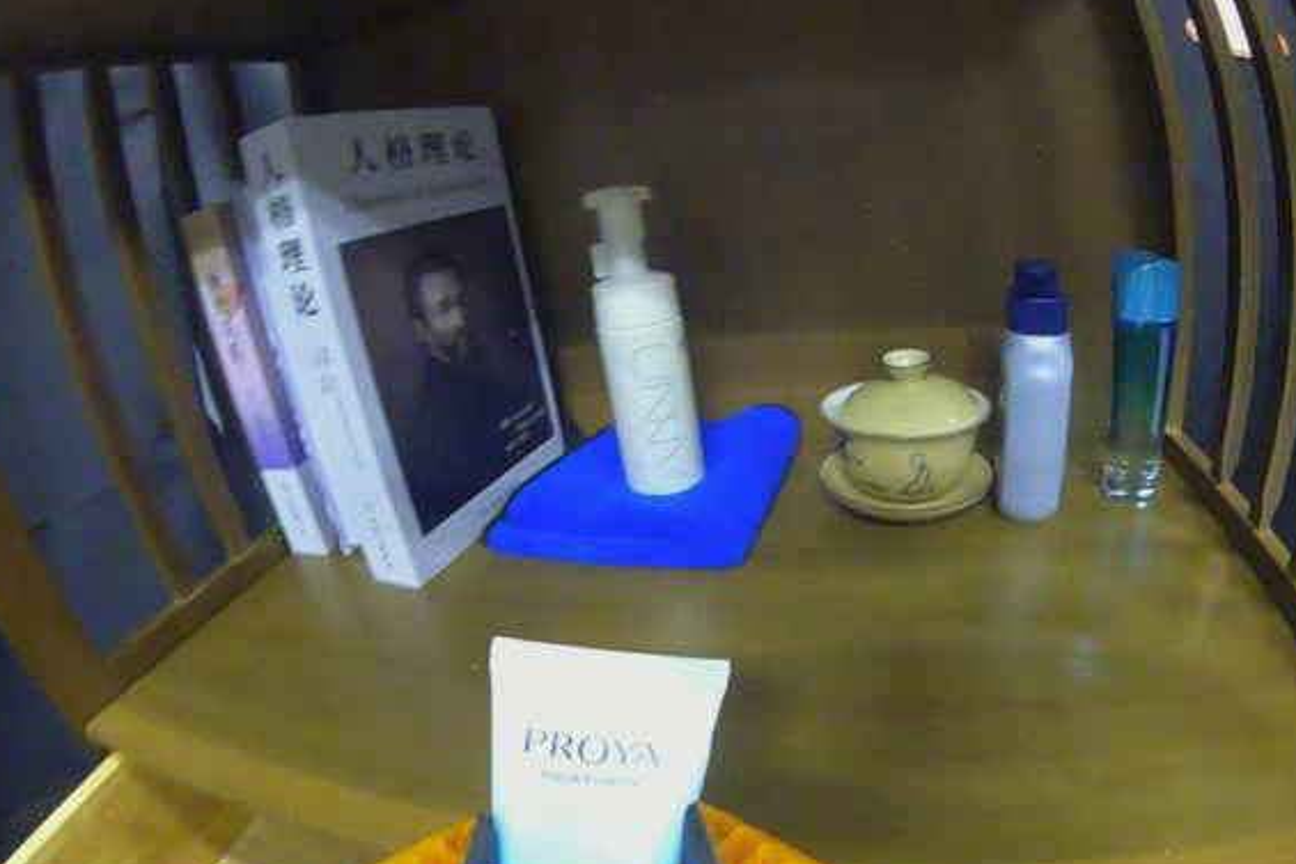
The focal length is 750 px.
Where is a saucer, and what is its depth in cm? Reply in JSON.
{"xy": [849, 493], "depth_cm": 35.5}
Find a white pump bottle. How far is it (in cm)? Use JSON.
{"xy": [645, 367], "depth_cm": 36.7}
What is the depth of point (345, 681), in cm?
31.2
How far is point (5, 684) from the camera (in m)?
0.705
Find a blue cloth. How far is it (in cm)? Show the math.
Pixel: (574, 516)
Edges: (496, 525), (784, 480)
Size in the image = √((784 − 496)² + (525 − 480)²) = 291 px
Physical size ≈ 15.3 cm
Distance from the camera = focal length × physical size / size in the image = 750 × 15.3 / 291 = 39.4 cm
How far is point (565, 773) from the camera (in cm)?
13.0
